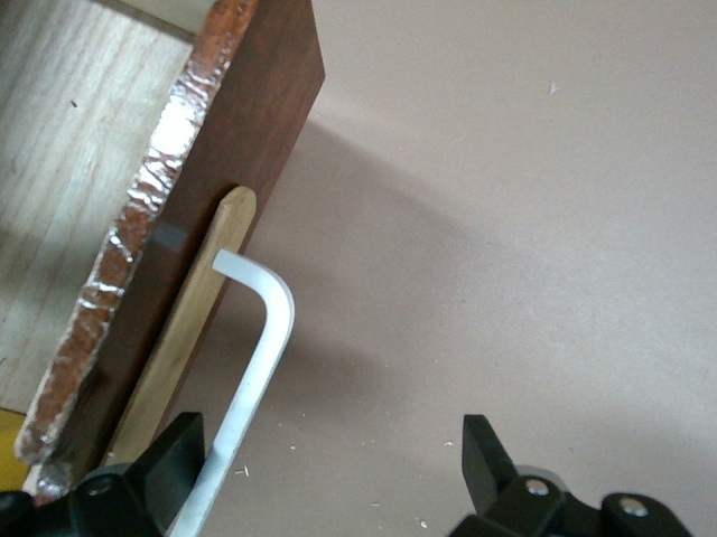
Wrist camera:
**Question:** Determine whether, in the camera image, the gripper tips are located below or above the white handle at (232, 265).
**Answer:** below

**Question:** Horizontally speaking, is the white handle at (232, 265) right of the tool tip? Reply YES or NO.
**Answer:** NO

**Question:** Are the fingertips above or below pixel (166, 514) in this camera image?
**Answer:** above

